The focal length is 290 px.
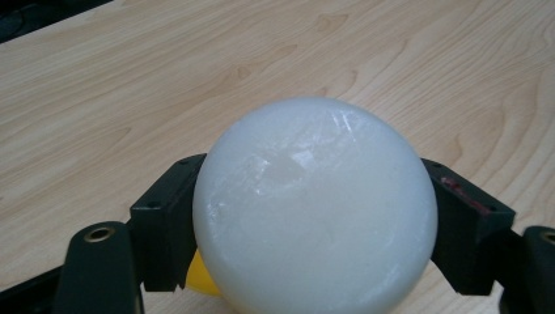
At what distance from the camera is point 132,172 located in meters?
0.208

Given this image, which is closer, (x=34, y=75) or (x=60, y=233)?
(x=60, y=233)

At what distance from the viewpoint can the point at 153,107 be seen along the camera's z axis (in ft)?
0.773

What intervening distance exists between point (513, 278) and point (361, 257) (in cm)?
3.4

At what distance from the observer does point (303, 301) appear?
0.203 ft

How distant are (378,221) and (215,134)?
6.83 inches

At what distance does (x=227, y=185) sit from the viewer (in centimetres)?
7.2

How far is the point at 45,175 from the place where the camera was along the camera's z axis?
0.208 metres

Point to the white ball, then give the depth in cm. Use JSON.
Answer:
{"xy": [314, 207], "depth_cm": 6.8}

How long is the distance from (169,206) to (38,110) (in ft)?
0.820

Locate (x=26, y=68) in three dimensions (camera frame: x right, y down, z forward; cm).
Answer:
(-23.3, -8.2, 26.2)

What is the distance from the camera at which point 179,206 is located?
2.84 inches

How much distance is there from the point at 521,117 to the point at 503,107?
0.014 meters

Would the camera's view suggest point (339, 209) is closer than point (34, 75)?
Yes

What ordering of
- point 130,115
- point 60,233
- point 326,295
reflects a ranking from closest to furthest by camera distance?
point 326,295 → point 60,233 → point 130,115

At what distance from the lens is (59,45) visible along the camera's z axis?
10.87 inches

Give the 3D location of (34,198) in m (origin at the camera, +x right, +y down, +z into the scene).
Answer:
(-0.173, 0.029, 0.200)

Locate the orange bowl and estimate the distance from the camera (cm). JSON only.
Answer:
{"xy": [199, 279], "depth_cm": 11.2}

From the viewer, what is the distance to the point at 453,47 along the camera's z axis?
0.258 metres
